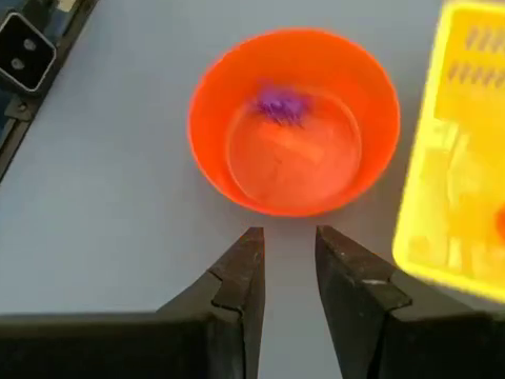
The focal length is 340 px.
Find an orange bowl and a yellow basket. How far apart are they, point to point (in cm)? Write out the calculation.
Orange bowl: at (209, 158), depth ≈ 20.8 cm
Yellow basket: at (425, 253), depth ≈ 19.7 cm
Difference in the image plane ≈ 13.8 cm
Depth difference = 20.8 - 19.7 = 1.1 cm
Total distance = √(difference in the image plane² + depth difference²) = √(13.8² + 1.1²) = 13.8 cm
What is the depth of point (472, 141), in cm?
21.5
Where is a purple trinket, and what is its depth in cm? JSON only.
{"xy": [281, 103], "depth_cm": 23.6}
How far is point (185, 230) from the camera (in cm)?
22.4
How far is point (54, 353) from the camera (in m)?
0.035
